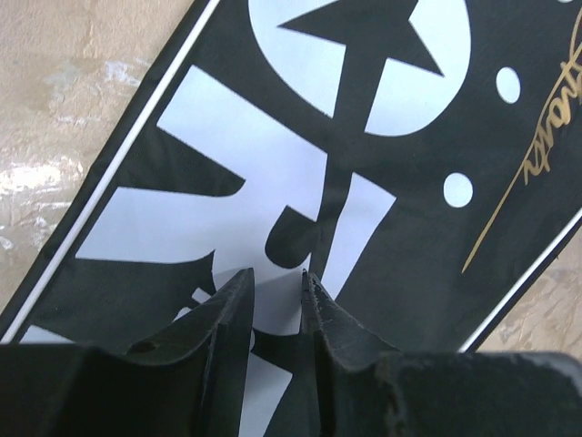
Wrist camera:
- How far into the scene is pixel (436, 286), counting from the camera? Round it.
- 0.17m
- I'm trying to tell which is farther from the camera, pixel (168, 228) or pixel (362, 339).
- pixel (168, 228)
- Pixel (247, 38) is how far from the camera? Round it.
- 0.15m
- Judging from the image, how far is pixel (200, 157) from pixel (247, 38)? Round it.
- 0.05m
